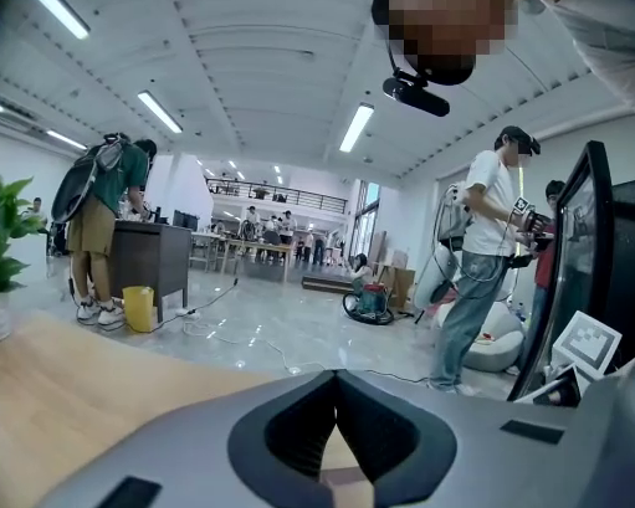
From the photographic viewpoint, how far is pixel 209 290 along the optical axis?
229.1 centimetres

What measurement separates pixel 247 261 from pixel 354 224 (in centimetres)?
265.2

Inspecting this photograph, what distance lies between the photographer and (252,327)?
4.814 feet

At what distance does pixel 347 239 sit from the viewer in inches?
183.06

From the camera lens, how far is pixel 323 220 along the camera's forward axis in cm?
467.2

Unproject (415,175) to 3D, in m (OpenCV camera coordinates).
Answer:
(1.981, -1.663, 3.479)

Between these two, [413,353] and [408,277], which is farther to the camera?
[408,277]

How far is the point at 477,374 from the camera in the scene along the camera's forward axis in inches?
38.73

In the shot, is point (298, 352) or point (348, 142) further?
point (348, 142)

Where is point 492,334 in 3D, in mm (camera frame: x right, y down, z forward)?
(1584, 692, 1186)

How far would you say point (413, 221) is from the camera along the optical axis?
11.332 feet

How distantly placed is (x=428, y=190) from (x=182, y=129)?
4.589 m

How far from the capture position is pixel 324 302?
2.658 m

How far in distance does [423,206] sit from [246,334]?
3480 mm

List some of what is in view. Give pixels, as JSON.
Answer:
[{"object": "book", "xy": [354, 499]}]

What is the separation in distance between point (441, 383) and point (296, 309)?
5.368 feet

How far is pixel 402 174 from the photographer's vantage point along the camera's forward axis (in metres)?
3.920

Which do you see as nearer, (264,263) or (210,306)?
(210,306)
